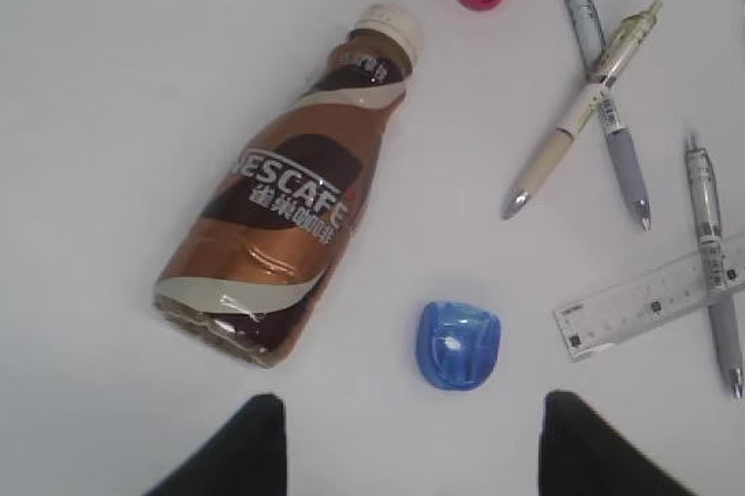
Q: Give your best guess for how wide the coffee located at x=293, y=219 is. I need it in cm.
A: My estimate is 5.2 centimetres.
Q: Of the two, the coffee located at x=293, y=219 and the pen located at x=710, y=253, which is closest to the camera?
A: It's the coffee.
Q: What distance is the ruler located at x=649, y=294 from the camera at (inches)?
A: Depth: 14.2 inches.
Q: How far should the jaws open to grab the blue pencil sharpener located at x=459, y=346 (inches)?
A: About 1.5 inches across.
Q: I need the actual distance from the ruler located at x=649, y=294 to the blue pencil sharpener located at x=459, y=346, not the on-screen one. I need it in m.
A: Roughly 0.122 metres in a straight line.
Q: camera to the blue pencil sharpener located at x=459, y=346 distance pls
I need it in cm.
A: 30.5 centimetres.
